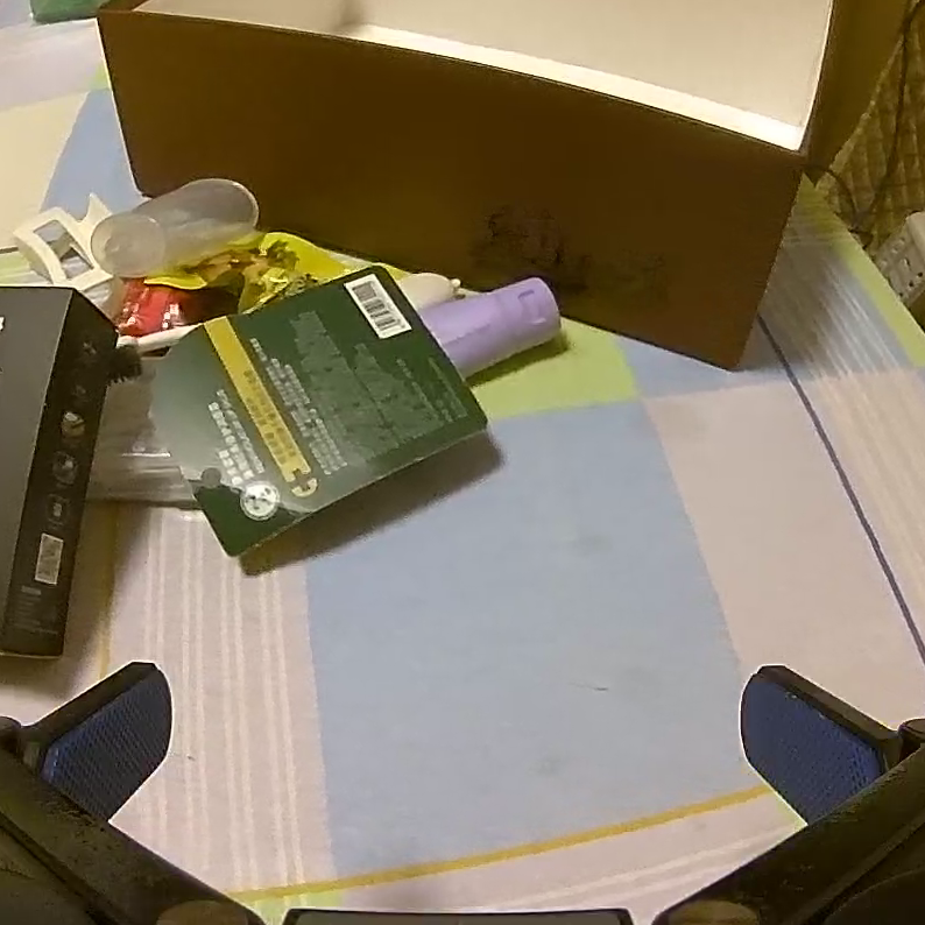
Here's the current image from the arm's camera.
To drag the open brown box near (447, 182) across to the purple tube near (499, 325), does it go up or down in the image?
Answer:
Down.
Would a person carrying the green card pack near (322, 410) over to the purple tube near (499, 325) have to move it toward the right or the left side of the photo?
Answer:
Right.
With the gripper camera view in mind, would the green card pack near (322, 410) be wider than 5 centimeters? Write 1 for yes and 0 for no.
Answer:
1
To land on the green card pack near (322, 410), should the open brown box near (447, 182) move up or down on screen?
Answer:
Down.
